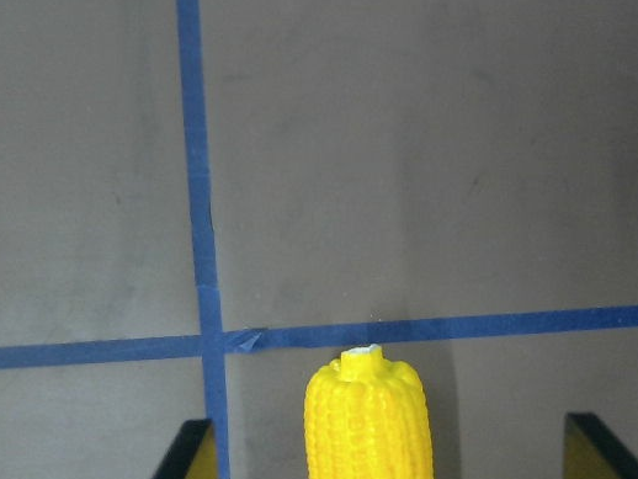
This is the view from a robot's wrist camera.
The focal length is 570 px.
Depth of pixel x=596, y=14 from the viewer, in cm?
About 24 cm.
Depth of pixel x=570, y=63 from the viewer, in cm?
About 25 cm.
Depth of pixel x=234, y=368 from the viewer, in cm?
About 26 cm.
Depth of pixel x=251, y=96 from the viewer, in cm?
About 25 cm.
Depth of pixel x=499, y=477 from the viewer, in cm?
About 26 cm.
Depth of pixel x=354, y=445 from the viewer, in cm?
About 21 cm.
